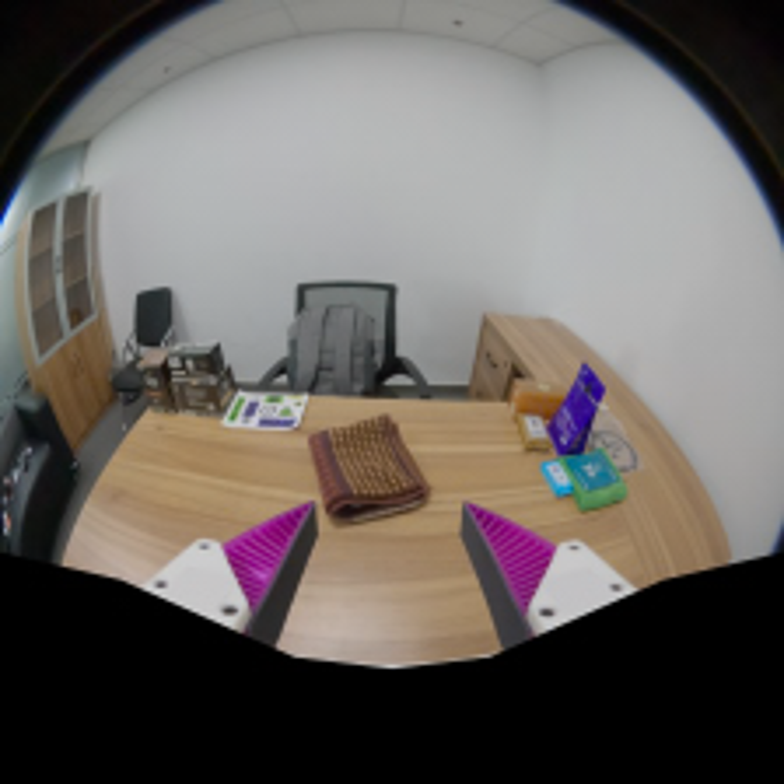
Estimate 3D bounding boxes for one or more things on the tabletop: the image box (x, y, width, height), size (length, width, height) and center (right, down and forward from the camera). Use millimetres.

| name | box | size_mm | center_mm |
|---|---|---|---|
| brown folded cloth | [308, 416, 122, 106] | [190, 173, 58] | [-45, 133, 525] |
| blue small box | [539, 458, 35, 39] | [80, 53, 23] | [331, 177, 533] |

